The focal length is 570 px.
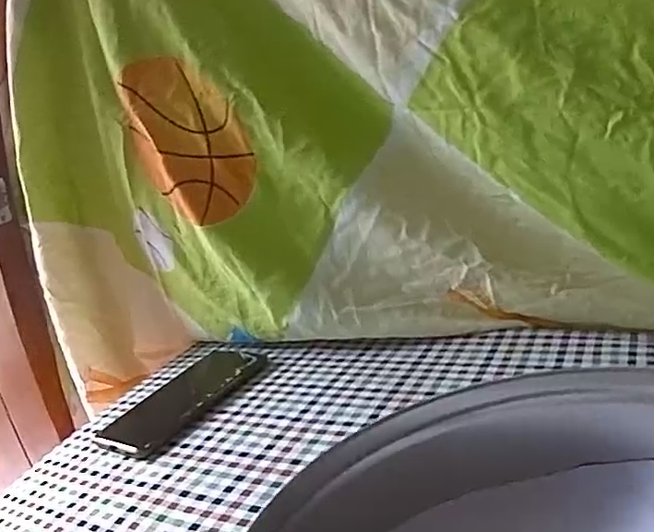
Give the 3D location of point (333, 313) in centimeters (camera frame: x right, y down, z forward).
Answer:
(0.6, 4.1, 48.7)

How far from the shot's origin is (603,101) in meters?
0.35

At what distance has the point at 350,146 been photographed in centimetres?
45.6

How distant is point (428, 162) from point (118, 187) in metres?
0.31

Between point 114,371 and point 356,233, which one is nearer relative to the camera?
point 356,233

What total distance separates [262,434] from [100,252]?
1.062ft

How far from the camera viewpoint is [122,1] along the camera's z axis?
47.8cm

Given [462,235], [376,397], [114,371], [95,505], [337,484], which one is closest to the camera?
[337,484]

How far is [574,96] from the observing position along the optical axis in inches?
14.18

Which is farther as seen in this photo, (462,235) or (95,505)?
(462,235)

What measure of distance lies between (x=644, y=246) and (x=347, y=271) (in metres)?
0.24

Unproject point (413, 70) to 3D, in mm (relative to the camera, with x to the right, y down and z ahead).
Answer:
(58, -150, 410)

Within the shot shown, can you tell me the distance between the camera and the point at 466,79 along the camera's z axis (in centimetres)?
39.4

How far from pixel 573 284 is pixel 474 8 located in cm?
23.1

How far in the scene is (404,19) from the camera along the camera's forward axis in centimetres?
39.5

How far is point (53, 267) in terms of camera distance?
0.57 meters

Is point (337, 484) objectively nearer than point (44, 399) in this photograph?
Yes

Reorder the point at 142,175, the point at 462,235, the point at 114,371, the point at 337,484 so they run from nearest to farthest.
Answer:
the point at 337,484
the point at 462,235
the point at 142,175
the point at 114,371

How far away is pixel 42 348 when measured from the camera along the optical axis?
0.64m

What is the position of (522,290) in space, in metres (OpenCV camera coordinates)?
(0.158, 0.018, 0.440)

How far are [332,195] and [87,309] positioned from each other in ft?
1.03

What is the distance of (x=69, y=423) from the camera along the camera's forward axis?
2.196ft
